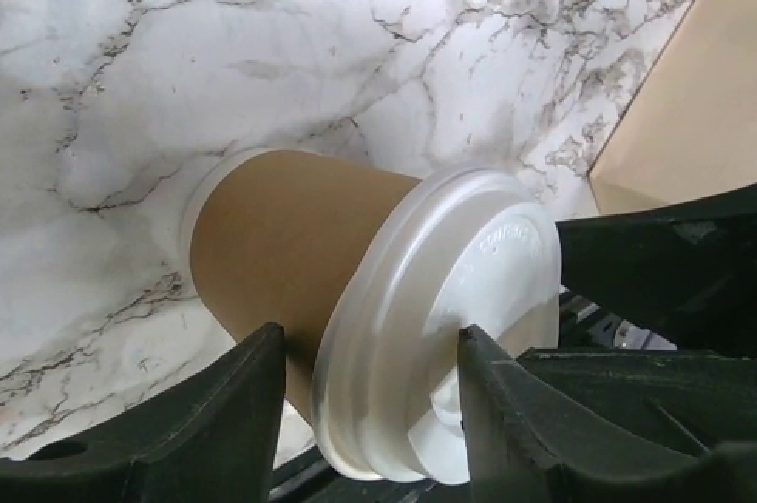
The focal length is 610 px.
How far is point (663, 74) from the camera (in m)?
0.416
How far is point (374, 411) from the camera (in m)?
0.139
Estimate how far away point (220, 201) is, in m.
0.187
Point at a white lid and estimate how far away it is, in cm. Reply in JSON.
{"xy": [465, 255], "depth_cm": 14.1}
